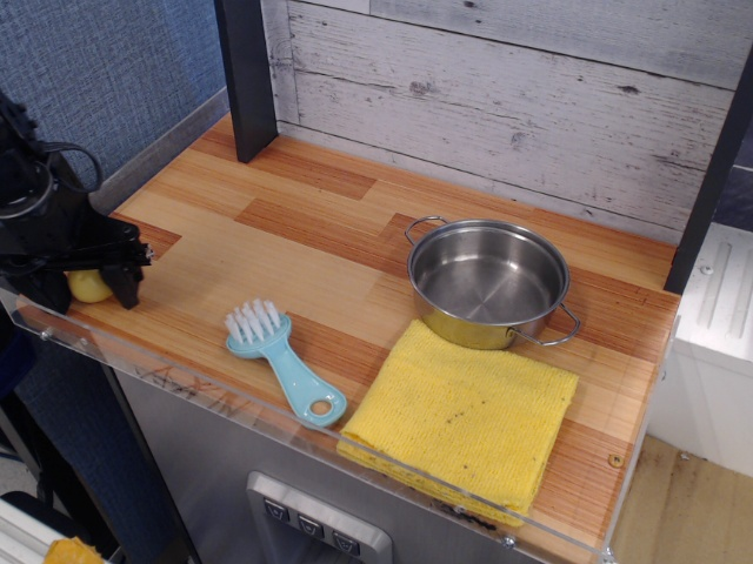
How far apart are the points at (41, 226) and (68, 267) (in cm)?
5.0
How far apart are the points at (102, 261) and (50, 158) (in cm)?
6.6
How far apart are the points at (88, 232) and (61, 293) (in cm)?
7.5
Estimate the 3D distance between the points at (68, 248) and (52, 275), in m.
0.061
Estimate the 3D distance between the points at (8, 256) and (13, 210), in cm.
6.8
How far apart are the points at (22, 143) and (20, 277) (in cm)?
10.5
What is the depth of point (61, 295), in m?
0.471
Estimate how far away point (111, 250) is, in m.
0.424
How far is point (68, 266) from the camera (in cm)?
43.5
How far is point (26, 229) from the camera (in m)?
0.394
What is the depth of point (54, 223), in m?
0.396
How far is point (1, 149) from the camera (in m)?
0.349
